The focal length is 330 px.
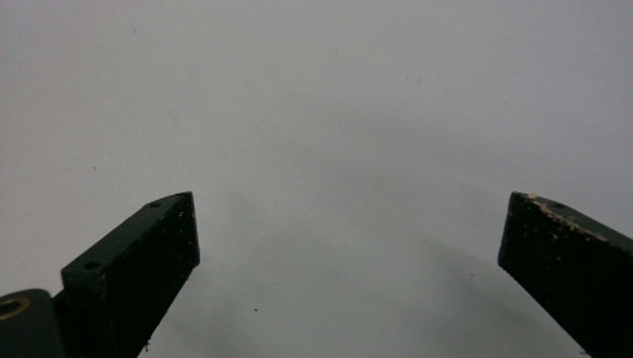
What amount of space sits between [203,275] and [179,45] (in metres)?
0.138

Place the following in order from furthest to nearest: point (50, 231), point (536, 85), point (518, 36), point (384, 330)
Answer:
1. point (518, 36)
2. point (536, 85)
3. point (50, 231)
4. point (384, 330)

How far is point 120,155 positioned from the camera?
0.143 m

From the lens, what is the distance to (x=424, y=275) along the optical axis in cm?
11.3

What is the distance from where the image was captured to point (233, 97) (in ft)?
0.531

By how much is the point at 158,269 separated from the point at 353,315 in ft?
0.208

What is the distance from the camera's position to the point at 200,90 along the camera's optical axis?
0.542 ft

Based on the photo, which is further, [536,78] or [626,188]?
[536,78]

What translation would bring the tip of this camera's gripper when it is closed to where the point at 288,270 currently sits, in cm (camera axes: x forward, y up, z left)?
(0.3, -2.6, 1.8)

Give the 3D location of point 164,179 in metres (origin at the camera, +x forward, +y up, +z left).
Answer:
(0.136, 0.000, 0.064)

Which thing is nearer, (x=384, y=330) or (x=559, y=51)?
(x=384, y=330)

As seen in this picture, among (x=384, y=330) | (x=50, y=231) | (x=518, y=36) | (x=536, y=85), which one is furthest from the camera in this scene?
(x=518, y=36)

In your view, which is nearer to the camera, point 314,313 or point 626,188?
point 314,313

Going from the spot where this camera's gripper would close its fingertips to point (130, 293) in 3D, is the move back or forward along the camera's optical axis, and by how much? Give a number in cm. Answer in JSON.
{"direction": "back", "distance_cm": 4.9}

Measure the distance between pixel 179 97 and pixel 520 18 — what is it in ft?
0.667

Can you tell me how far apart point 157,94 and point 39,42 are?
0.093 meters

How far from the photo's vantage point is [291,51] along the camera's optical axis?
0.594ft

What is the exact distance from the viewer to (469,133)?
14.7cm

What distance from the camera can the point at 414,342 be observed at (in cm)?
10.2

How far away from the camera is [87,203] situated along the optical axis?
0.131 meters

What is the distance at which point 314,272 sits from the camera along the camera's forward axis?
11.5 cm

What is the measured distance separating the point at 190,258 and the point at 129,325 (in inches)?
1.01

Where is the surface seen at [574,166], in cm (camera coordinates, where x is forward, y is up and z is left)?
(13.7, 0.5, -10.9)

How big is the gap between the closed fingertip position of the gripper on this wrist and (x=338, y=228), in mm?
17

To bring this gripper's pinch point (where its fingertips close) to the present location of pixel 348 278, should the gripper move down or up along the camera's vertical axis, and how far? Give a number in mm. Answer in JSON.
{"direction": "down", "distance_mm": 28}

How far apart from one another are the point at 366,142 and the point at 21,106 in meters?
0.171

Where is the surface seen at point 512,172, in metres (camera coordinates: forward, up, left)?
(0.136, 0.003, -0.083)
